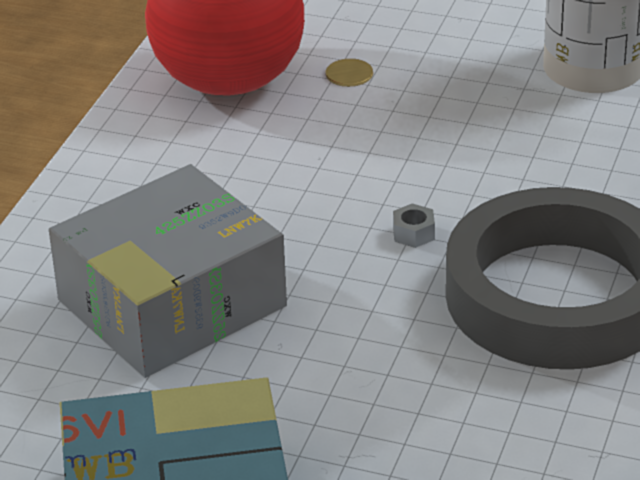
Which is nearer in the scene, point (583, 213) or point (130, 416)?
point (130, 416)

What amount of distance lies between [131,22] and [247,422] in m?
2.15

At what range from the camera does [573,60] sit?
1.04m

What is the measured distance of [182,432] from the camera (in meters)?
0.79

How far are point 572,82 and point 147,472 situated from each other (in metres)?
0.38

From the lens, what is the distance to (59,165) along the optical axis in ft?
3.31

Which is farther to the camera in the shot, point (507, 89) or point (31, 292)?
point (507, 89)

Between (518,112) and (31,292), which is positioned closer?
(31,292)

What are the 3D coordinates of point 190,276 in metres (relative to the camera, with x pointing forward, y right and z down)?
(0.866, -0.056, 0.016)

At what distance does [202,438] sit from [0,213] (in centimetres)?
178.4

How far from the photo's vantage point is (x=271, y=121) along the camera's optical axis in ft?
3.40

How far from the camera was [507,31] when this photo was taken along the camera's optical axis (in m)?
1.10

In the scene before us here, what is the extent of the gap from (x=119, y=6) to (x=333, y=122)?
76.59 inches

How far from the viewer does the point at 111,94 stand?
3.481 ft

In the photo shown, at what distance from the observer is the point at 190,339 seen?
0.88 m

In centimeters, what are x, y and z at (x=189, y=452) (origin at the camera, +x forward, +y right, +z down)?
(78.3, -5.1, 8.3)

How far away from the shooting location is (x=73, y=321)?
91.1 centimetres
